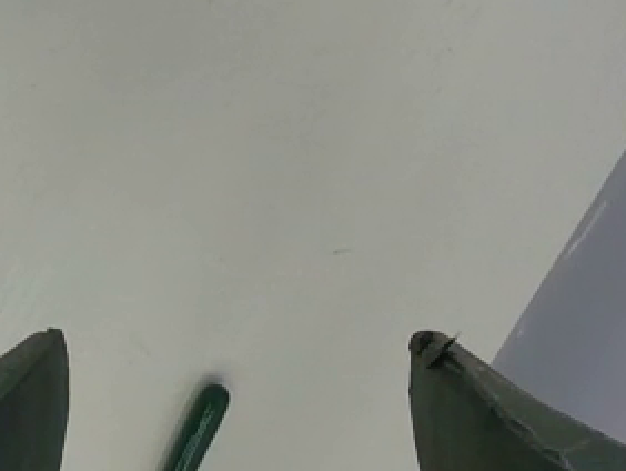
> Am I right that the spot at pixel (214, 407) is closer to the camera than the spot at pixel (63, 5), or not?
no
> If you stretched a string from the spot at pixel (63, 5) straight to the spot at pixel (249, 87), how long would it be? [cm]
7.9
> 18 cm — is the spot at pixel (360, 325) closer than that to the camera?
no
> What's nearer the camera in this picture, the spot at pixel (425, 81) or the spot at pixel (249, 87)?
spot at pixel (249, 87)
> Could you tell me how far apart the spot at pixel (360, 325) and the spot at pixel (425, 81) really are? [cm]
11.5
> distance the spot at pixel (338, 238) and the spot at pixel (409, 7)
[cm]
10.0
